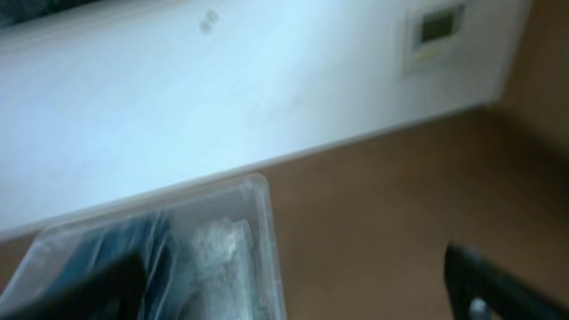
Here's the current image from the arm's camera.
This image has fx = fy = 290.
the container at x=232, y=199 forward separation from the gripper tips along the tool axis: 33.4 centimetres
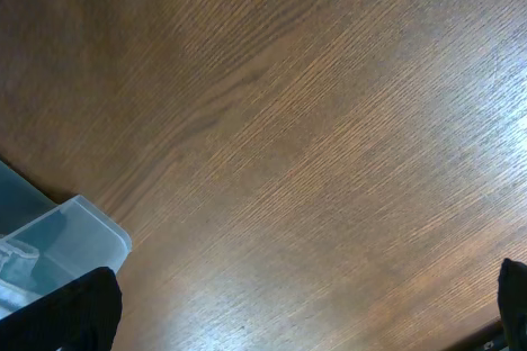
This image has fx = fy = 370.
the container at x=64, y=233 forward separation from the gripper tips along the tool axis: 18.6 centimetres
